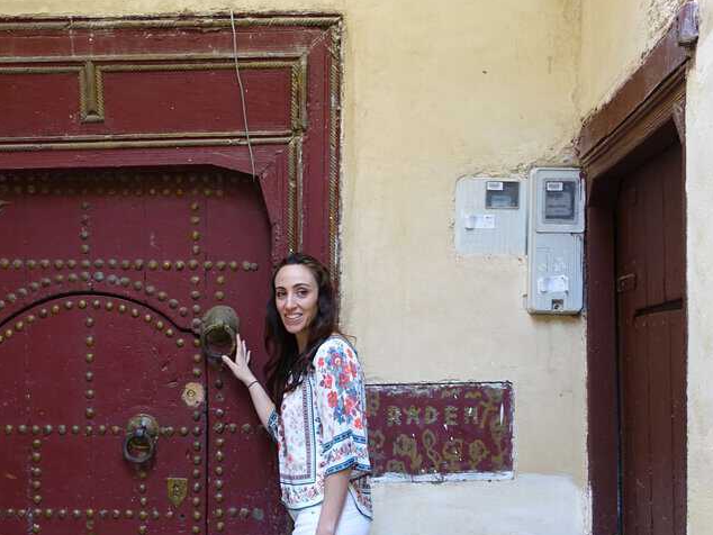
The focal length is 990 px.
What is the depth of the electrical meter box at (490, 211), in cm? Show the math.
Edge pixels: (490, 177), (490, 256)
Physical span ≈ 27.4 cm
Span in pixels = 256 − 177 = 79 px
Depth = focal length × physical span ÷ span in pixels = 990 × 27.4 ÷ 79 = 343.4 cm
